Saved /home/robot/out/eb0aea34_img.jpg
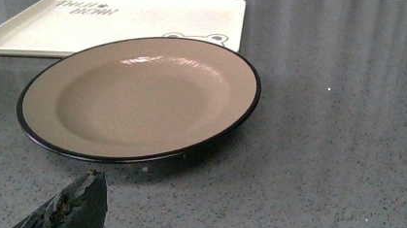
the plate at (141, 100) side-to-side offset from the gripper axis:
Left: 95 millimeters
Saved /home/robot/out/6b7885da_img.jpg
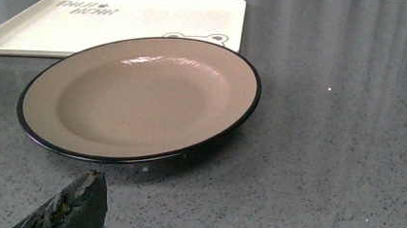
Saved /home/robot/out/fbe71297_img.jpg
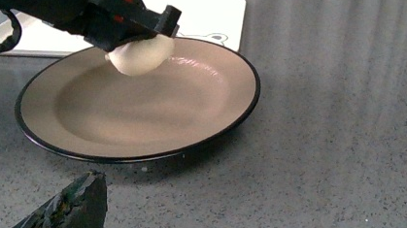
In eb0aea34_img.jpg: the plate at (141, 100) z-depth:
404 millimeters
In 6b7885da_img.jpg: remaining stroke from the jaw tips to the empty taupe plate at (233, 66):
300 millimeters
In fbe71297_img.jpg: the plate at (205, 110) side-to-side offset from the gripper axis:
Left: 27 millimeters
